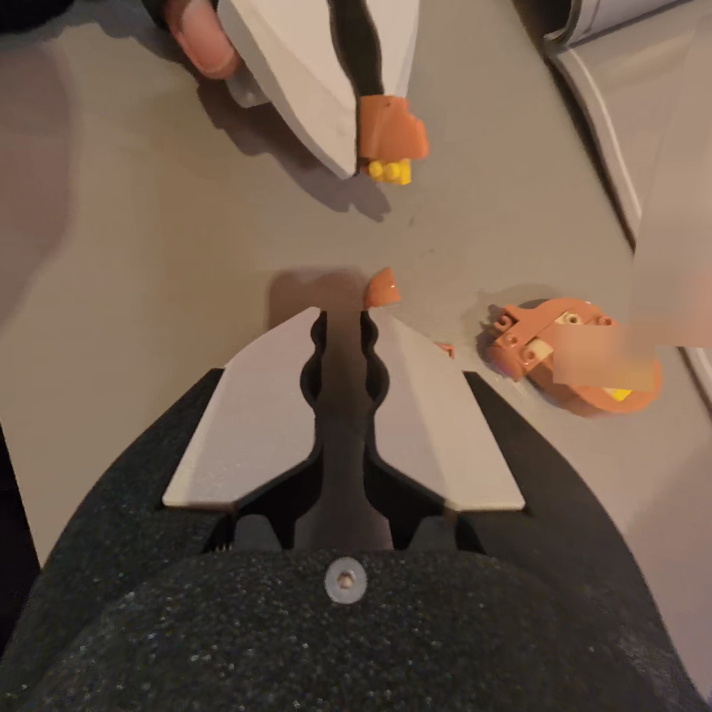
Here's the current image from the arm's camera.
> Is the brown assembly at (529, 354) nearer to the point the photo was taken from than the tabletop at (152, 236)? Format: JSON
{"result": true}
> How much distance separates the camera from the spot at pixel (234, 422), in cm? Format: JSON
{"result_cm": 7.9}
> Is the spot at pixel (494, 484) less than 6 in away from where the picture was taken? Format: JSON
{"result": true}
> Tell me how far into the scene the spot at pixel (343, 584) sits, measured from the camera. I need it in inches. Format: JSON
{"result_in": 2.2}
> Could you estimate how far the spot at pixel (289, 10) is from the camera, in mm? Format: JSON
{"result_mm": 87}
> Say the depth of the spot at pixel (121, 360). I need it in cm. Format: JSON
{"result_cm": 16.8}
